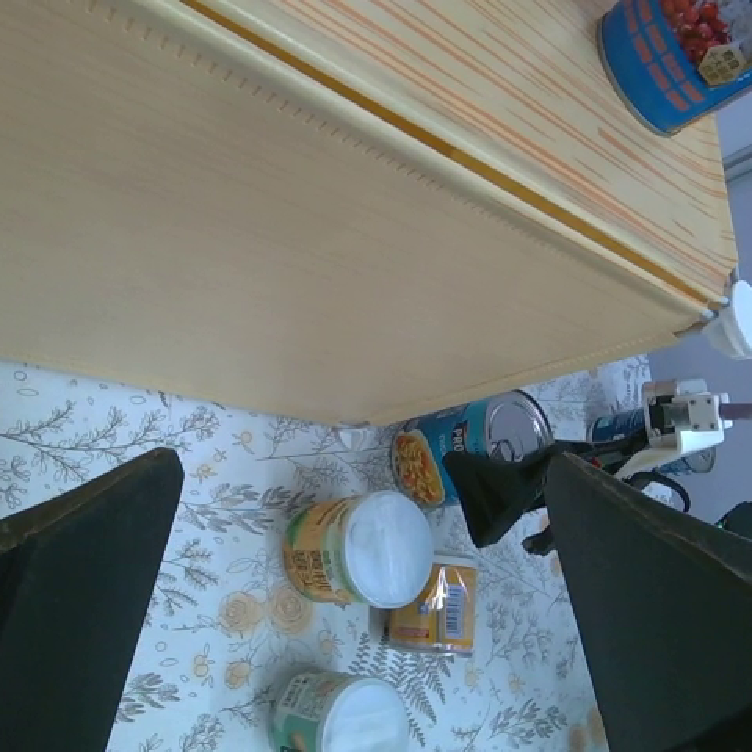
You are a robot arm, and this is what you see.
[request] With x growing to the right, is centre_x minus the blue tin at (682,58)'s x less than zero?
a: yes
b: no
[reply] a
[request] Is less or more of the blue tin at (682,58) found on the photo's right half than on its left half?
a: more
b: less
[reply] a
